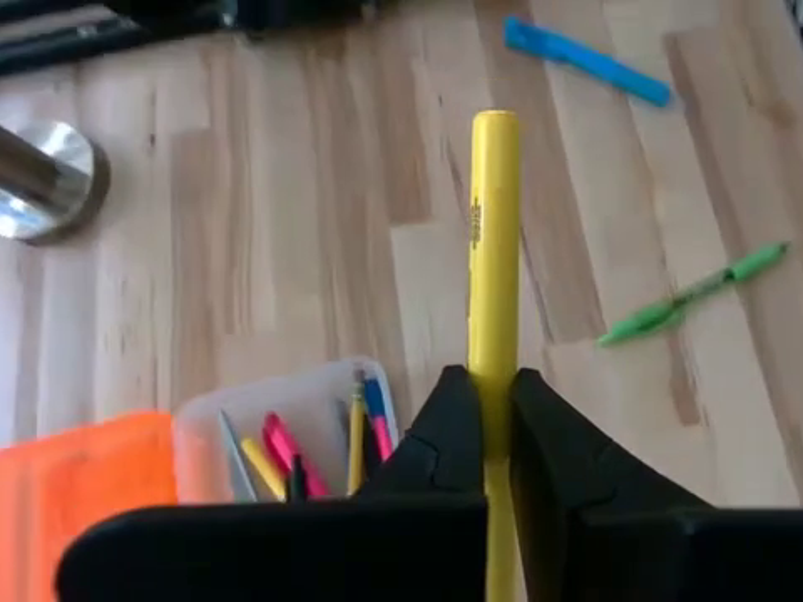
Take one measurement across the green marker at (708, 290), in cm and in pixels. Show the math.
Actual size: about 13.2 cm
Edge pixels: (601, 345), (785, 252)
Apparent size = sqrt((785 - 601)^2 + (345 - 252)^2) = 206 px
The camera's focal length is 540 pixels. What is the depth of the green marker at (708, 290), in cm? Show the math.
Depth = focal length * actual size / apparent size = 540 * 13.2 / 206 = 34.6 cm
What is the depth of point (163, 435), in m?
0.36
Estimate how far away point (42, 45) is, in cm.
44.1
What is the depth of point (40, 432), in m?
0.38
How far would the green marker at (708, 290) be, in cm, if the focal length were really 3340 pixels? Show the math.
Depth = focal length * actual size / apparent size = 3340 * 13.2 / 206 = 214.0 cm
